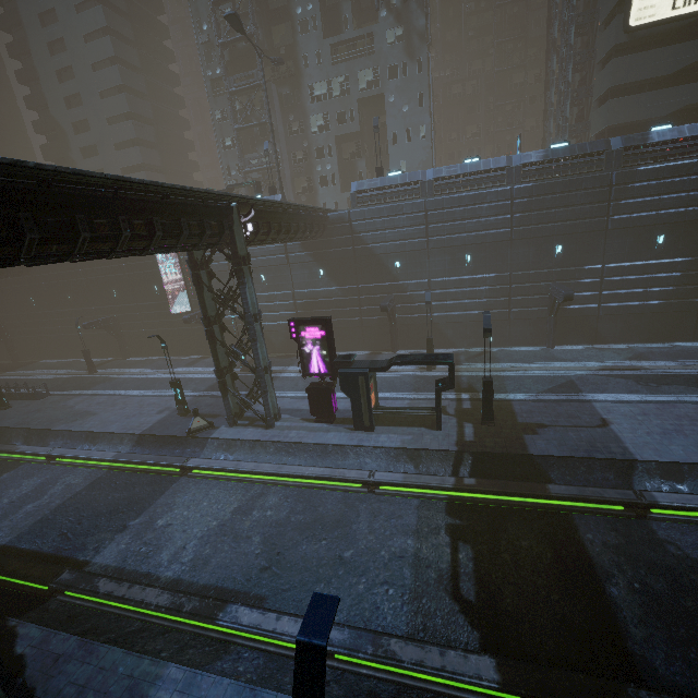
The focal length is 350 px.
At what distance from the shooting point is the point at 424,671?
27.7 feet

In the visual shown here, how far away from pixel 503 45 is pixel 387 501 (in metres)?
67.1

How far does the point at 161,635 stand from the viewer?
34.6 feet

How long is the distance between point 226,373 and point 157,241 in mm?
9025

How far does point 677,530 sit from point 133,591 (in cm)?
1845

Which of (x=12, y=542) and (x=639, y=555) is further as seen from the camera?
(x=12, y=542)

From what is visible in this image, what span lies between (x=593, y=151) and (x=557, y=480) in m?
21.9

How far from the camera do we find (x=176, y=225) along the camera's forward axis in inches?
506

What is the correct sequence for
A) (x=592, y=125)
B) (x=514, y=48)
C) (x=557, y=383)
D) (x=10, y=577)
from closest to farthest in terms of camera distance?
(x=10, y=577), (x=557, y=383), (x=592, y=125), (x=514, y=48)

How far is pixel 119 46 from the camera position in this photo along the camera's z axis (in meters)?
43.7

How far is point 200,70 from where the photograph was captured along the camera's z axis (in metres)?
69.2

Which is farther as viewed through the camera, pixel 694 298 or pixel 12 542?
pixel 694 298

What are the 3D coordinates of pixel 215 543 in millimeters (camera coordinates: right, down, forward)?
(-5300, 7722, 13844)

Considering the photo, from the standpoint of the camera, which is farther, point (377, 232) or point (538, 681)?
point (377, 232)

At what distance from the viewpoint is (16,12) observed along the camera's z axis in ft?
146

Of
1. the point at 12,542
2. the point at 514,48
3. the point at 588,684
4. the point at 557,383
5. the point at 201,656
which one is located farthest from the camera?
the point at 514,48

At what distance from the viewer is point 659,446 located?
14.6 meters

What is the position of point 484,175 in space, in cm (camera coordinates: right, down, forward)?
(979, -1254, 2516)

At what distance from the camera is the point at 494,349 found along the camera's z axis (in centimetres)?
2803

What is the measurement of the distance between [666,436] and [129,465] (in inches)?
1050

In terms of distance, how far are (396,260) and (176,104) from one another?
160 ft

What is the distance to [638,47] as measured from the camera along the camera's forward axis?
2992 cm

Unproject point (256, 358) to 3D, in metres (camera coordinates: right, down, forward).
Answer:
(-4.93, 0.50, 18.67)
